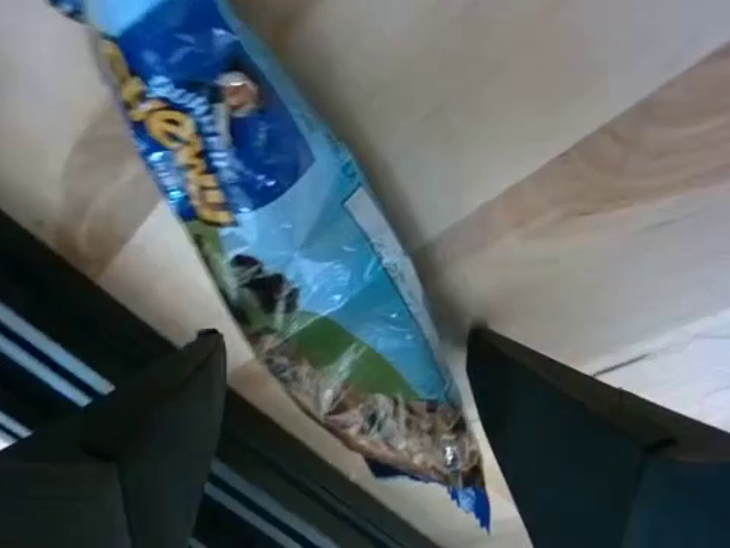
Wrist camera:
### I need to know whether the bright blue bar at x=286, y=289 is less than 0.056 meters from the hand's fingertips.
Yes.

